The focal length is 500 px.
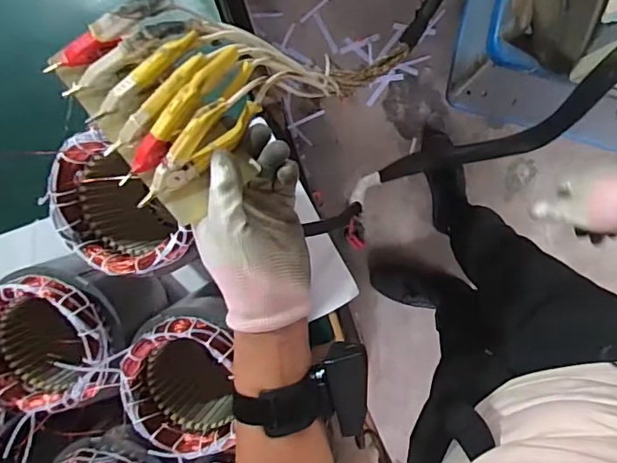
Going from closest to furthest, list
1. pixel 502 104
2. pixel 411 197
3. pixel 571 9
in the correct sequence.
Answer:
pixel 571 9 < pixel 502 104 < pixel 411 197

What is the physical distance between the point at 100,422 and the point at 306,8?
1090 millimetres

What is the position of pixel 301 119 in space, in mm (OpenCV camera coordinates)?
(-8, -295, 1358)

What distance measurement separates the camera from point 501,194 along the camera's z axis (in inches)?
51.77

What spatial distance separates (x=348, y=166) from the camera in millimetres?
1377

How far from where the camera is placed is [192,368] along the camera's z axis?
606mm

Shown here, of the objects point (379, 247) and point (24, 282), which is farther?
point (379, 247)

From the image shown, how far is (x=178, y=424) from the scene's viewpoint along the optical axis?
0.565m

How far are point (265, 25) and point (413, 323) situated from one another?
0.886 meters

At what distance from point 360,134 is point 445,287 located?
0.472 metres

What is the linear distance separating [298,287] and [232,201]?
0.267ft

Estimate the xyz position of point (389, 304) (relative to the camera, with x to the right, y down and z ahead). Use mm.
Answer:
(236, 210, 1412)

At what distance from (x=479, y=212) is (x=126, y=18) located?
0.943 metres

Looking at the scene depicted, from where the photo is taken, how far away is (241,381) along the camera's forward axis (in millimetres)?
389

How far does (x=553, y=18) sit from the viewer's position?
64.8cm

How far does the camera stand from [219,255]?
0.378 m

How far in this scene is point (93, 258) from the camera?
20.23 inches

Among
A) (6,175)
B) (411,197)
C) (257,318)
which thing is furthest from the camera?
(411,197)

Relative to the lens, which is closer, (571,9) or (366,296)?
(571,9)

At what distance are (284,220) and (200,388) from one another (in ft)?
0.937

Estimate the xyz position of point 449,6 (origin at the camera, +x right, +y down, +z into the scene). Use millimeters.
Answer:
(365, -573, 1262)

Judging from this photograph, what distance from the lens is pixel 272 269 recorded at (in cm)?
37.5

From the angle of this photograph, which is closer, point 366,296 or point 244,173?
point 244,173
